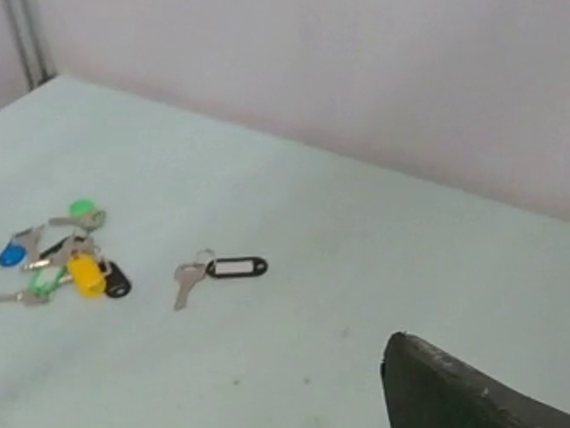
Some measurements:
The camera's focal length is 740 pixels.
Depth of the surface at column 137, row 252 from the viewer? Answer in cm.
61.1

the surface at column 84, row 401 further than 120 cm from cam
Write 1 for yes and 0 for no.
0

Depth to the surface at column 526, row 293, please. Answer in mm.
549

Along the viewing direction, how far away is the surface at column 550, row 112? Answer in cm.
58.3

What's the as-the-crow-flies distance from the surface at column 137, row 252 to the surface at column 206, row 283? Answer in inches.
2.9

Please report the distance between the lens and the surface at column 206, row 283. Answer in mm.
575

